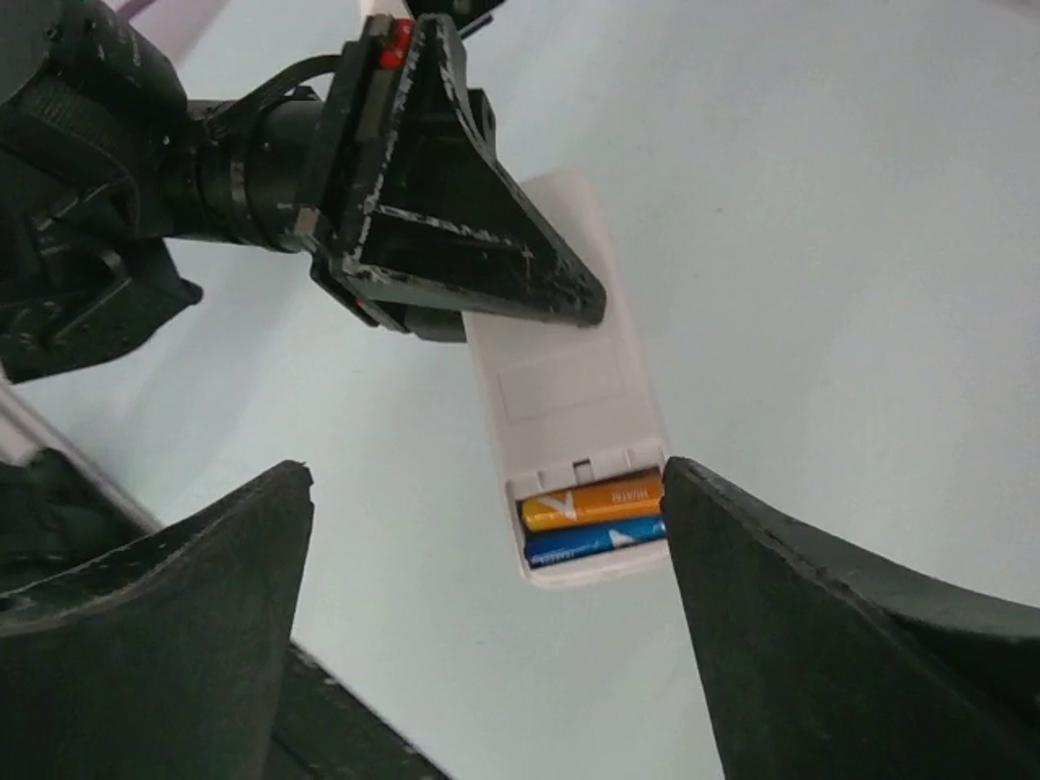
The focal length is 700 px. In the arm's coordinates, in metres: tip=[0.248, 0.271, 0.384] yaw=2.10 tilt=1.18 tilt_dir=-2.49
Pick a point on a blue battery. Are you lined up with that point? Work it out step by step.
Blue battery: pixel (556, 545)
Going straight down, the gripper lands at: (546, 508)
Offset right in the picture ≈ 0.003 m
Offset up in the picture ≈ -0.011 m
Picture right, in the arm's axes = (cos(yaw), sin(yaw)) = (cos(2.10), sin(2.10)) = (-0.505, 0.863)
Picture up, in the arm's axes = (-sin(yaw), cos(yaw)) = (-0.863, -0.505)
Move = offset right · picture right + offset up · picture up = 0.003 · (-0.505, 0.863) + (-0.011) · (-0.863, -0.505) = (0.008, 0.008) m
Goal = tip + move = (0.248, 0.271) + (0.008, 0.008) = (0.256, 0.279) m
Length of the move = √(0.008² + 0.008²) = 0.011 m
Lined up (within 0.02 m)? 0.011 < 0.02, so yes
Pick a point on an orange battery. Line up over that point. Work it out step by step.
Orange battery: pixel (618, 499)
Going straight down, the gripper lands at: (546, 508)
Offset right in the picture ≈ 0.022 m
Offset up in the picture ≈ 0.001 m
Picture right, in the arm's axes = (cos(yaw), sin(yaw)) = (cos(2.10), sin(2.10)) = (-0.505, 0.863)
Picture up, in the arm's axes = (-sin(yaw), cos(yaw)) = (-0.863, -0.505)
Move = offset right · picture right + offset up · picture up = 0.022 · (-0.505, 0.863) + 0.001 · (-0.863, -0.505) = (-0.012, 0.018) m
Goal = tip + move = (0.248, 0.271) + (-0.012, 0.018) = (0.236, 0.289) m
Length of the move = √((-0.012)² + 0.018²) = 0.022 m
Lined up before the move (within 0.02 m)? 0.022 ≥ 0.02, so no
